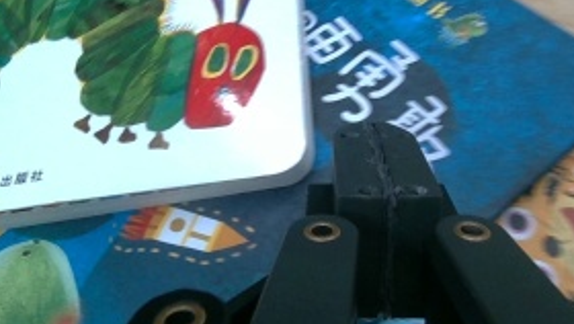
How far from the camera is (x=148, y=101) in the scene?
154mm

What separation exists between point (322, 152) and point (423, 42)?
5.3 cm

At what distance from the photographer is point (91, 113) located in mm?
158

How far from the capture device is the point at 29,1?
0.193 m

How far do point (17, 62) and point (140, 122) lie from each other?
0.065 metres

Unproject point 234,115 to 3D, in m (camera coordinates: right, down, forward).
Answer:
(-0.016, -0.015, 0.143)

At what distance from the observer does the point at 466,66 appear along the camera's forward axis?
0.460 ft

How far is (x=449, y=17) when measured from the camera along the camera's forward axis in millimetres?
150

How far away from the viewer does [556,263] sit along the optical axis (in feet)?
0.382

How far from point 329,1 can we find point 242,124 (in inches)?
2.57

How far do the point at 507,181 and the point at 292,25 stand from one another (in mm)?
87

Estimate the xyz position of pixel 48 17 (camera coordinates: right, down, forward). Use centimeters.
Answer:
(-9.5, -5.8, 18.5)

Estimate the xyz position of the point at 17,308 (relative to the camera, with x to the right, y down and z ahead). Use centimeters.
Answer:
(-8.2, 4.5, 14.9)

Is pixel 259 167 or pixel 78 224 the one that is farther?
pixel 78 224

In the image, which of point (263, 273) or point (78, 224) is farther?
point (78, 224)

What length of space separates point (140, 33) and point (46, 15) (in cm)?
4.7

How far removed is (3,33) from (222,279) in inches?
5.45

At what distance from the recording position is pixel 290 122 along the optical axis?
137 mm

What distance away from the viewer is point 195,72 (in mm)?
155

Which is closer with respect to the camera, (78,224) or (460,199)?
(460,199)

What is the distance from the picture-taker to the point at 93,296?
14.4 cm
